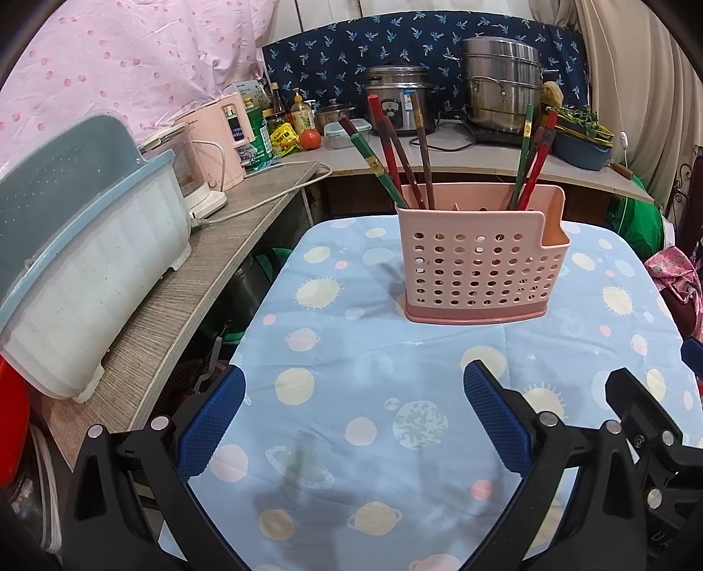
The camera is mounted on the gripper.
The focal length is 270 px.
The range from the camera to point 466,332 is 287 millimeters.
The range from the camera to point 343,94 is 994 millimeters.
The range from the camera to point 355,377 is 274 millimeters.
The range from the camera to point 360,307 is 346 millimeters.
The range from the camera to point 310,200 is 799 millimeters.
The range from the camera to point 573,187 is 583 millimeters.
